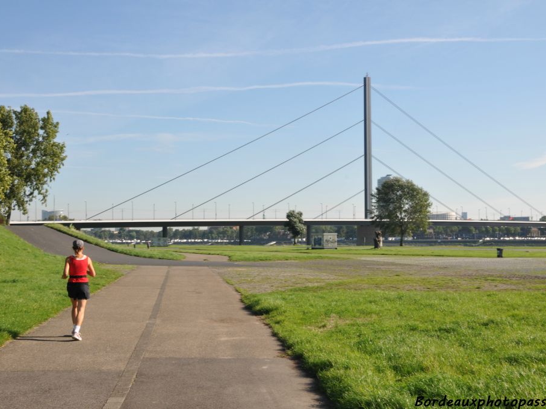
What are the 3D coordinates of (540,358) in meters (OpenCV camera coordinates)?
(3.76, 2.17, 7.88)

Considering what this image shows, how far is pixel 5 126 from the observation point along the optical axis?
67.4 metres

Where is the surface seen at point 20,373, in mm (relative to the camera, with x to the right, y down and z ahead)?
(-3427, 2289, 7505)

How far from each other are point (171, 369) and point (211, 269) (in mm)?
25352

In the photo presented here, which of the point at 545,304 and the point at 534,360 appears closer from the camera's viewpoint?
the point at 534,360

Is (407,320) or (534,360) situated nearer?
(534,360)

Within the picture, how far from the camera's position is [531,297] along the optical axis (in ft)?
51.0

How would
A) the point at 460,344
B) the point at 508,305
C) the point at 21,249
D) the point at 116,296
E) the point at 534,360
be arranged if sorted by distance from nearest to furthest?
the point at 534,360 < the point at 460,344 < the point at 508,305 < the point at 116,296 < the point at 21,249

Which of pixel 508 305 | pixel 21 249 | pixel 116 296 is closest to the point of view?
pixel 508 305

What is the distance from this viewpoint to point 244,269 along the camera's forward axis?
33.6 meters

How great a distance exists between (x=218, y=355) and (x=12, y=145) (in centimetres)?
4320

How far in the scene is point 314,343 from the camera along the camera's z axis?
30.6 feet

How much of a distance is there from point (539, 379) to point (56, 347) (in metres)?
7.33

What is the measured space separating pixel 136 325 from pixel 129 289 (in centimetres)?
829

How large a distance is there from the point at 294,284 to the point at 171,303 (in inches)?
285

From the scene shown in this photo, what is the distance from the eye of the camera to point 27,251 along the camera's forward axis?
34.9 metres

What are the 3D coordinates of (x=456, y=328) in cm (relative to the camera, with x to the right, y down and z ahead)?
(347, 234, 1057)

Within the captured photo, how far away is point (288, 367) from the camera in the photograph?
803 centimetres

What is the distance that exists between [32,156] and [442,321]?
6489 centimetres

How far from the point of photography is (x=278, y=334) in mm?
10682

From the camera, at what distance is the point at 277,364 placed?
8212mm

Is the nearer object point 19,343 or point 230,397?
point 230,397

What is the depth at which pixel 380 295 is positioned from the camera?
643 inches
